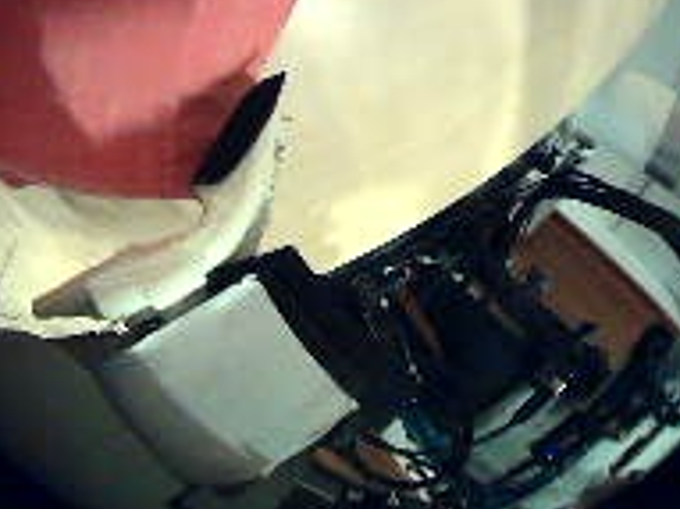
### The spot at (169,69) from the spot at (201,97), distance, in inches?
around 0.4 inches

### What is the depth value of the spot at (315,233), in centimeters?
around 12.1 centimeters

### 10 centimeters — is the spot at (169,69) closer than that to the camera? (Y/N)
Y

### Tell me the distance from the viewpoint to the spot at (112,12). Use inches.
around 1.1 inches

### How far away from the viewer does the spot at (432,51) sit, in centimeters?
around 6.5 centimeters

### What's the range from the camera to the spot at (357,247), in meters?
around 0.147 meters

